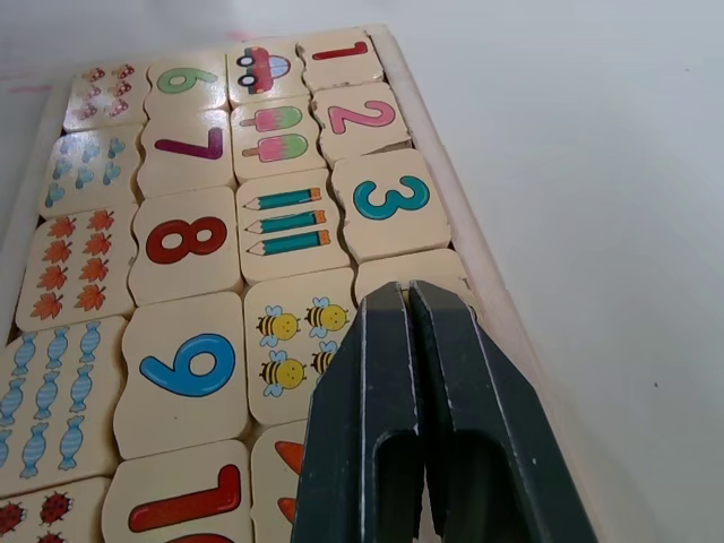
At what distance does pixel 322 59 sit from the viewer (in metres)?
0.16

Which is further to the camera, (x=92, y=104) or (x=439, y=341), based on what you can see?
(x=92, y=104)

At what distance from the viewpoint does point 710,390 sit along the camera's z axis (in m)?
0.10

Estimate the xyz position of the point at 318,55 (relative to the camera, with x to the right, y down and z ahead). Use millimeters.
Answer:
(-16, -80, 162)

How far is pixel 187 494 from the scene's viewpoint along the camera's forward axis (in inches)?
3.34

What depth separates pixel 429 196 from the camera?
0.12m

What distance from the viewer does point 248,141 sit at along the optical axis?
0.454 ft

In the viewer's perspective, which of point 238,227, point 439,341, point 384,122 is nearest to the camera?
point 439,341

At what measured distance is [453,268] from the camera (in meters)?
0.11

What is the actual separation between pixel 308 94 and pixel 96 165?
2.83 inches

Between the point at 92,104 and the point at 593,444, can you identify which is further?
the point at 92,104

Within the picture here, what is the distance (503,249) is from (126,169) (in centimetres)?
11.5

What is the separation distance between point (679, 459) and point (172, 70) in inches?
7.55

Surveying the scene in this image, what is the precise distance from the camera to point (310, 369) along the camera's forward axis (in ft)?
0.32

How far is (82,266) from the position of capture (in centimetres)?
11.5

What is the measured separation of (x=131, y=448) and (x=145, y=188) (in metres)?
0.07

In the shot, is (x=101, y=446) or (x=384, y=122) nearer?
(x=101, y=446)

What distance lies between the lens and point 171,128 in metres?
0.14

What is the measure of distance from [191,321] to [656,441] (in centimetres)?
10.6

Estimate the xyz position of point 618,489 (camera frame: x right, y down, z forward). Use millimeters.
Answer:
(51, 43, 87)

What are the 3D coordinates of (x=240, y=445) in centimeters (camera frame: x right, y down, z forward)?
(-2.5, 3.6, 9.0)

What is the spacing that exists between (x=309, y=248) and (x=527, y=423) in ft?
0.24

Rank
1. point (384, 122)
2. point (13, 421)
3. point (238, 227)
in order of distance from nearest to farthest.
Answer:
1. point (13, 421)
2. point (238, 227)
3. point (384, 122)
